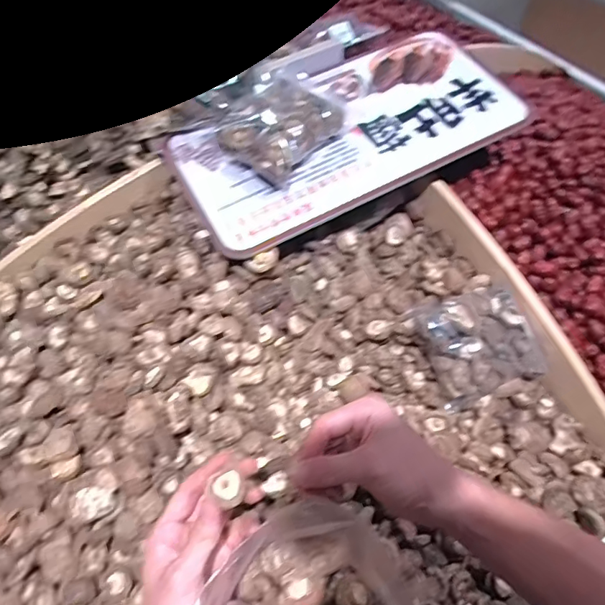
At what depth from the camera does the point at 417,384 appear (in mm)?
636

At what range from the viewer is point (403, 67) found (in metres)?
0.765

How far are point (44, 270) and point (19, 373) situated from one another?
0.494 feet

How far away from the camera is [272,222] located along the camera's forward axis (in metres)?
0.625

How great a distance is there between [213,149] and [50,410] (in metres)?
0.401

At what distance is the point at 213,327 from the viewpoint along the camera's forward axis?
0.592 metres

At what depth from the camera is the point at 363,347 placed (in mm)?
679

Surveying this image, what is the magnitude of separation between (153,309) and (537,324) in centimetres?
49.5

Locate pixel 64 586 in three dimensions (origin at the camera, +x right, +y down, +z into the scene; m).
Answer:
(-0.253, 0.301, 0.530)

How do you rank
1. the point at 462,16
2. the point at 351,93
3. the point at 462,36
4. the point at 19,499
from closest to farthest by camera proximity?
the point at 19,499 < the point at 351,93 < the point at 462,36 < the point at 462,16

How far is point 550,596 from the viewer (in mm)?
354

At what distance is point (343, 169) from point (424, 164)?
0.355 feet

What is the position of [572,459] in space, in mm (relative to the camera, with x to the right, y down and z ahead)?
(350, 204, 649)

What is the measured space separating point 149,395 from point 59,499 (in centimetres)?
14.4

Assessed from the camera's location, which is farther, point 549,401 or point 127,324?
point 549,401

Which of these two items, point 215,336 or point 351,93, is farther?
point 351,93

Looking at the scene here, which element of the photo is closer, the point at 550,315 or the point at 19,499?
the point at 19,499

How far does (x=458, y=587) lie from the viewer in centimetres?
54.9

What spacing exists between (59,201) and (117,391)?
37.4 cm

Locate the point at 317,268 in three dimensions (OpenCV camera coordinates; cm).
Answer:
(2.0, -4.6, 67.8)

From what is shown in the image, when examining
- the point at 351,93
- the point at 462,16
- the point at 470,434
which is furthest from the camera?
the point at 462,16

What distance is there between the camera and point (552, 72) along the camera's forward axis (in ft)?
4.001

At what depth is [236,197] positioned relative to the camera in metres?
0.654
